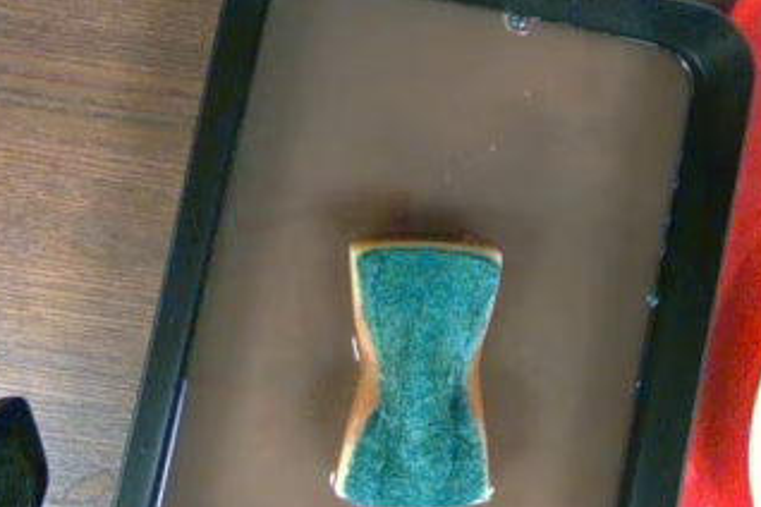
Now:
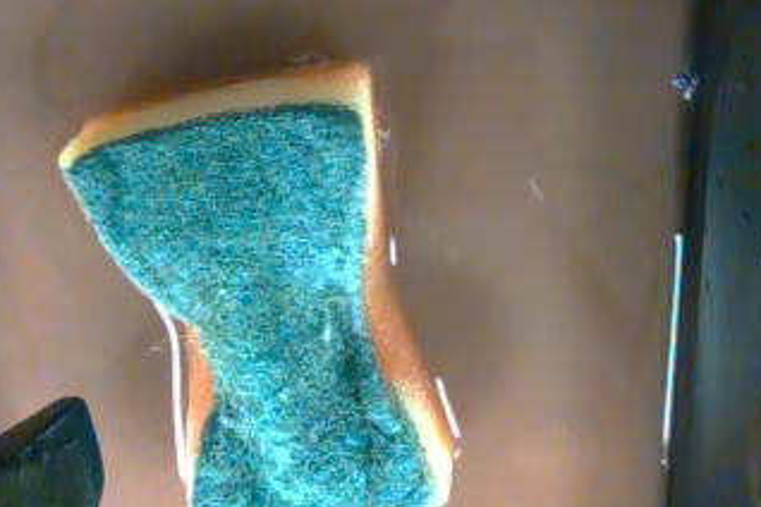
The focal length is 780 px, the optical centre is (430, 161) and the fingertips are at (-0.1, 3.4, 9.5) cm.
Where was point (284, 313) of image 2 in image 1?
[437, 356]
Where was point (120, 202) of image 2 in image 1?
[379, 277]
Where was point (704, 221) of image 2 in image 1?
[653, 373]
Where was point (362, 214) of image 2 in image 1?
[486, 316]
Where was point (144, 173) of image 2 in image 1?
[397, 265]
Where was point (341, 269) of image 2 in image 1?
[467, 344]
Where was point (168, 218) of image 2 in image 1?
[400, 291]
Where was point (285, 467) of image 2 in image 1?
[415, 444]
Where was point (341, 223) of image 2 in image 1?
[475, 318]
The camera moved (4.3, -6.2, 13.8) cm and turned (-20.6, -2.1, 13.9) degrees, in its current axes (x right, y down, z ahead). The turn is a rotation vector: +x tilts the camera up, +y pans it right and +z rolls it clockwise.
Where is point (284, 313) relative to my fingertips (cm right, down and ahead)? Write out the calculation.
In image 1: (437, 356)
Lens distortion: small
Corrected for the turn = (437, 356) rotated by (20.6, 2.1, -13.9) degrees = (477, 63)
Disparity in y = 63 − 313 = -250 px
Pixels from centre = 63 − 161 = -98 px
Depth = (focal length × move down − pixels from centre × move ahead) / disparity = (780 × (-6.2) − (-98) × 13.8) / (-250) = (-4836 − (-1352.4)) / (-250) = -3483.6 / (-250) = 13.9 cm
Right of the camera = (x − centre x) × depth / focal length = (284 − 430) × 13.9 / 780 = -2.6 cm
Down from the camera = (y − centre y) × depth / focal length = (313 − 161) × 13.9 / 780 = 2.7 cm
From the fingertips = (right, down, depth) − fingertips = (-2.6, 2.7, 13.9) − (-0.1, 3.4, 9.5) = (-2.5, -0.7, 4.4) cm
Between the fingers? no
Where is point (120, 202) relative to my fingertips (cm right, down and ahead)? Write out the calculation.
In image 1: (379, 277)
Lens distortion: small
Corrected for the turn = (379, 277) rotated by (20.6, 2.1, -13.9) degrees = (403, 2)
Disparity in x = 403 − 120 = 283 px
Pixels from centre = 403 − 430 = -27 px
Depth = (focal length × move right − pixels from centre × move ahead) / disparity = (780 × 4.3 − (-27) × 13.8) / 283 = (3354 − (-372.6)) / 283 = 3726.6 / 283 = 13.2 cm
Right of the camera = (x − centre x) × depth / focal length = (120 − 430) × 13.2 / 780 = -5.2 cm
Down from the camera = (y − centre y) × depth / focal length = (202 − 161) × 13.2 / 780 = 0.7 cm
From the fingertips = (right, down, depth) − fingertips = (-5.2, 0.7, 13.2) − (-0.1, 3.4, 9.5) = (-5.1, -2.7, 3.7) cm
Between the fingers? no
